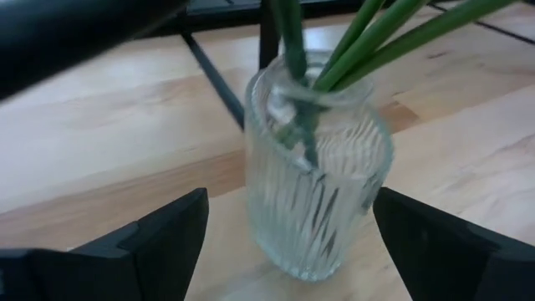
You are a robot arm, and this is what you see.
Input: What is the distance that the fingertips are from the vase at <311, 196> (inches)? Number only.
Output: 0.5
